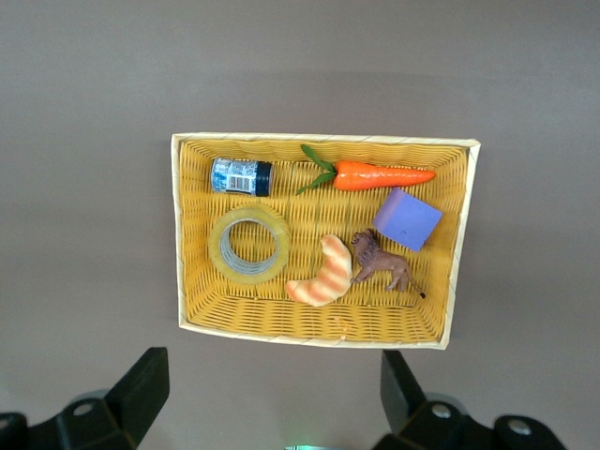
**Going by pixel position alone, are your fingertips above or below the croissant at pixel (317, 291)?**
below

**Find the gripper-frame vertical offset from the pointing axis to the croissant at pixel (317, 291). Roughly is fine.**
down 8 centimeters

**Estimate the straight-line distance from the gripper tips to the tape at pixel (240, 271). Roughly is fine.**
36 centimeters

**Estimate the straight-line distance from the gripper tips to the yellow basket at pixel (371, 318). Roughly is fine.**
40 centimeters

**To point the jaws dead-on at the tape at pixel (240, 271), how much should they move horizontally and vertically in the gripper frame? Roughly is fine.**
left 7 centimeters, then down 4 centimeters

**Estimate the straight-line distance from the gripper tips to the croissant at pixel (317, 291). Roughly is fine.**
37 centimeters

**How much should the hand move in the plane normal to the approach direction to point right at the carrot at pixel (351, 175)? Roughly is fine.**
right 8 centimeters, then up 9 centimeters

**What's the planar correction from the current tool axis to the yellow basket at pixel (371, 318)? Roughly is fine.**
right 12 centimeters, then down 12 centimeters

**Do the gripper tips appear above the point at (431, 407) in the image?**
yes

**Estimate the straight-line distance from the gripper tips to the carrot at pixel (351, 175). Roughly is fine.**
36 centimeters

